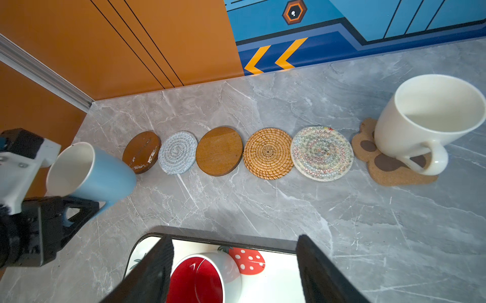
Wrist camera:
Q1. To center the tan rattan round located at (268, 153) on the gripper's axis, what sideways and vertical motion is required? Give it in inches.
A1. right: 2.6 inches, down: 3.2 inches

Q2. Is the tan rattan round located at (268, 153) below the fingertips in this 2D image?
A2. no

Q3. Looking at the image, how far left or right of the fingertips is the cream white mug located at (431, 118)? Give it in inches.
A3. right: 11.1 inches

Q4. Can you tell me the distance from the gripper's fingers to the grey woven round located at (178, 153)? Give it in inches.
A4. 13.6 inches

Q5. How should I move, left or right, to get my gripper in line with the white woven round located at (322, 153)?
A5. right

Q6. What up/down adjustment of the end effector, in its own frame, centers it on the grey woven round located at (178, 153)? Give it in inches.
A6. down: 4.3 inches

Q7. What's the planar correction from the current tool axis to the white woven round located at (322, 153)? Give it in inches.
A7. right: 6.4 inches, down: 2.6 inches

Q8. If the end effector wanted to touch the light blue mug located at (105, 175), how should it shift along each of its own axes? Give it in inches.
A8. left: 8.1 inches, down: 2.9 inches, forward: 6.3 inches

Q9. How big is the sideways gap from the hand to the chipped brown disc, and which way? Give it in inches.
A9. left: 9.2 inches

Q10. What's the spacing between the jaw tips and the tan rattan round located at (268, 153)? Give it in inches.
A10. 10.3 inches

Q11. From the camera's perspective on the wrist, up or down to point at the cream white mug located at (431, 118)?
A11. up

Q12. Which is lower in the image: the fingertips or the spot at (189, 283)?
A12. the spot at (189, 283)

